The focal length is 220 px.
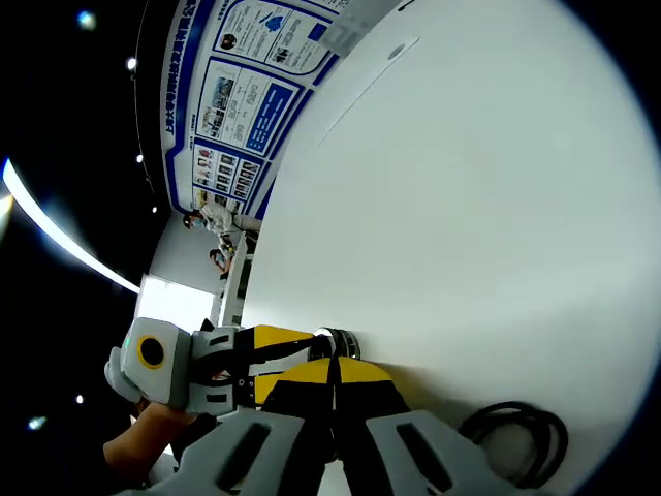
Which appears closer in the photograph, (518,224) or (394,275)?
(518,224)

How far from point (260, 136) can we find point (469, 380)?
8.913 ft

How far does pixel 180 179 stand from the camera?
2.743 metres

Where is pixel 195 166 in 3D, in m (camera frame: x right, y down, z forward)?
(-2.033, -1.309, 2.539)

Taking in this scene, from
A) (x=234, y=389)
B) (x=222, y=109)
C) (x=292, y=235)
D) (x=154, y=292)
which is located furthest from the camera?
(x=154, y=292)

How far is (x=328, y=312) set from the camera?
18.3cm

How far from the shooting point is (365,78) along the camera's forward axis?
298mm

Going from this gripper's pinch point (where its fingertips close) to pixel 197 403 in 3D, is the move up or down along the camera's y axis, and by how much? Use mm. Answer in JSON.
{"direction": "down", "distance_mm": 62}

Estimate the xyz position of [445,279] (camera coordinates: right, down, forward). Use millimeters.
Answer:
(53, 11, 95)

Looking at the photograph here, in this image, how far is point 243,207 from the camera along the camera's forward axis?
3.476 m

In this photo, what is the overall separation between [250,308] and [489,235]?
561 mm

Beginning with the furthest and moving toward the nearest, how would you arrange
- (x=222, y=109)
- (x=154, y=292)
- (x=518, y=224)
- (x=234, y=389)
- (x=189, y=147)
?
1. (x=154, y=292)
2. (x=189, y=147)
3. (x=222, y=109)
4. (x=234, y=389)
5. (x=518, y=224)

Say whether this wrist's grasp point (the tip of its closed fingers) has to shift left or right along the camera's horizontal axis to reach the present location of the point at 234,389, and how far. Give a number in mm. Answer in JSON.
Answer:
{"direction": "left", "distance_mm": 77}

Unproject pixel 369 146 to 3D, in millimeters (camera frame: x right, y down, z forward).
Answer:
(36, -116, 207)

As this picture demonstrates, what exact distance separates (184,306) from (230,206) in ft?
6.682

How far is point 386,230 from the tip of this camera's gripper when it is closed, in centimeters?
8.8

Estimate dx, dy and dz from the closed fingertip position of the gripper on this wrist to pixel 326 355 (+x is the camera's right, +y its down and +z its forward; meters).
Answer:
(-0.009, 0.002, 0.005)

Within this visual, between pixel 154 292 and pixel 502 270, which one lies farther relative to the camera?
pixel 154 292

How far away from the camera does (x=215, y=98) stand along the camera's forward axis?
1.608m

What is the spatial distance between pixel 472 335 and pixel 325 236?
0.183m

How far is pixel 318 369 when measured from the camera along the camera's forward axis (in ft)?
0.298

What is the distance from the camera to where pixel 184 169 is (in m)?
2.570

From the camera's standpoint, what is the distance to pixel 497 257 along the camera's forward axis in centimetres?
7.3

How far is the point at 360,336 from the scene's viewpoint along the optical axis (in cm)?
13.8

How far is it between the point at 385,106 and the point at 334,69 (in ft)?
6.378

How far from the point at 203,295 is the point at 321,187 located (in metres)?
4.099

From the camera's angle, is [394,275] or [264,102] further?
[264,102]
